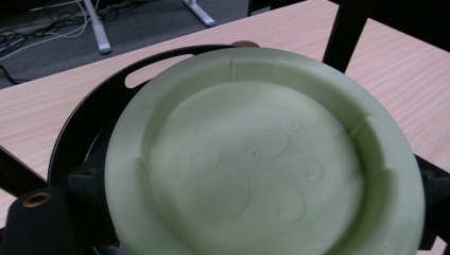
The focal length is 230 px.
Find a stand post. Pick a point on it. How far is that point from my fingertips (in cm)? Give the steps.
Where the fingertips would meet: at (244, 142), depth ≈ 11.4 cm
Stand post: at (344, 34), depth ≈ 18.3 cm
Ahead = object depth − fingertip depth = 18.3 − 11.4 = 6.9 cm
Right of the fingertips ≈ 8.6 cm
Down from the fingertips ≈ -8.2 cm
Straight-line distance = √(ahead² + right² + down²) = √(6.9² + 8.6² + (-8.2)²) = 13.7 cm
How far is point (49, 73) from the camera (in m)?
1.281
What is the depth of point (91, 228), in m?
0.065
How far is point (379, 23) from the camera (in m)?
0.389
